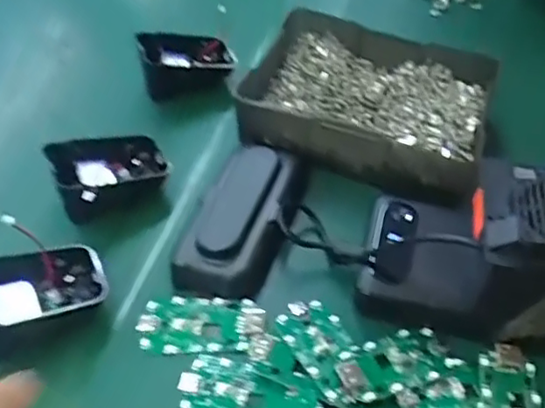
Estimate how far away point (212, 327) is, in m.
0.327
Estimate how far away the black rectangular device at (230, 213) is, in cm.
36.5
